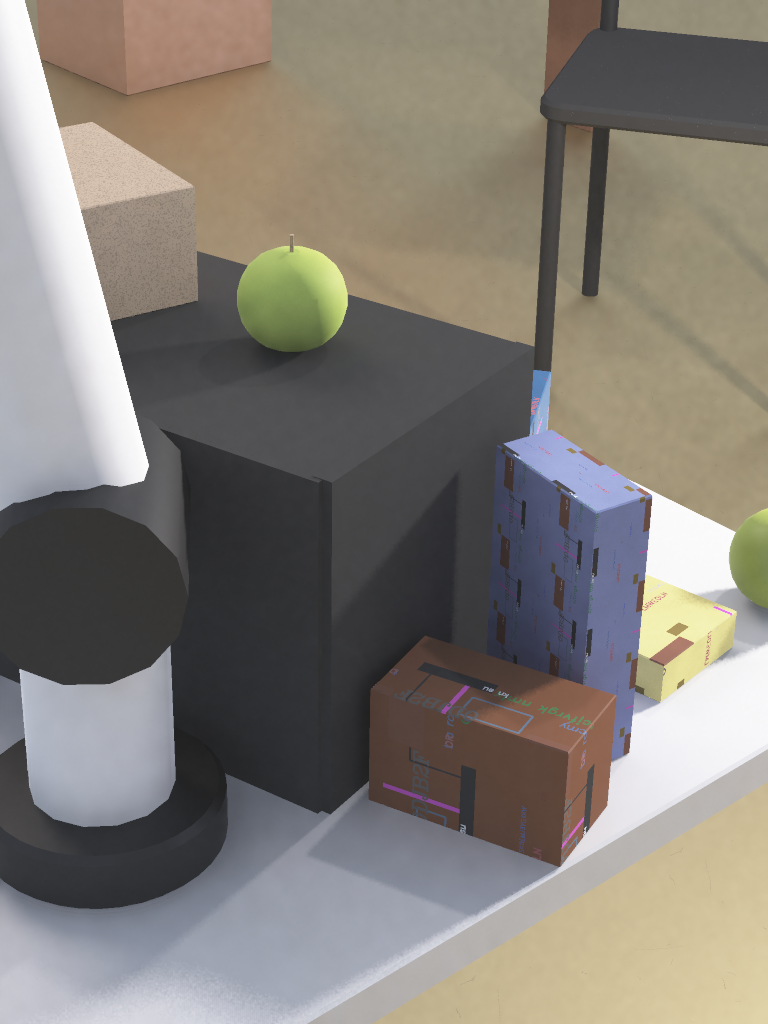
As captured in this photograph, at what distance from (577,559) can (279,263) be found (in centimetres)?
23.4

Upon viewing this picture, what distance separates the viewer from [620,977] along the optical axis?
6.847 ft

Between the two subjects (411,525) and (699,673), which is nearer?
(411,525)

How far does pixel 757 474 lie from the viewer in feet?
9.912

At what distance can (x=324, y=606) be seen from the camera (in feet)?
3.609

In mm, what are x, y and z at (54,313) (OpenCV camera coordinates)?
(-151, -91, 958)

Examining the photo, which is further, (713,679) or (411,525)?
(713,679)

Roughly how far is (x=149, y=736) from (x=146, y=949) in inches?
4.25

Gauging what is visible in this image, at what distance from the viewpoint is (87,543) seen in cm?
99.2

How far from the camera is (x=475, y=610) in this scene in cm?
124.4

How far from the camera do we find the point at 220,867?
1.122 meters

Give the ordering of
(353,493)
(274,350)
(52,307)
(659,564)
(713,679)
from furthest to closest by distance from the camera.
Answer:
(659,564) > (713,679) > (274,350) > (353,493) > (52,307)

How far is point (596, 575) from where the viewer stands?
1.137 meters

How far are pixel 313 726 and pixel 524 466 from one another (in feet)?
0.608

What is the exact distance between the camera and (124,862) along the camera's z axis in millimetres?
1075

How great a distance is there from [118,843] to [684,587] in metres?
0.466

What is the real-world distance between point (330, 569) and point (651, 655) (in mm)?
262

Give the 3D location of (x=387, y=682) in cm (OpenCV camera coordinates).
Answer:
(0.2, 9.3, 114.3)

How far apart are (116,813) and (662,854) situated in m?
1.264

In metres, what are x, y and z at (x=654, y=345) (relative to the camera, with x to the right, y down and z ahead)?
(0.440, -0.271, 3.404)

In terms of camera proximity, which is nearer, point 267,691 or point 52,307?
point 52,307

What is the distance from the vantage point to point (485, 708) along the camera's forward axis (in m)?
1.123

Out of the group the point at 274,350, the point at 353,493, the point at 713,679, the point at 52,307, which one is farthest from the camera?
the point at 713,679
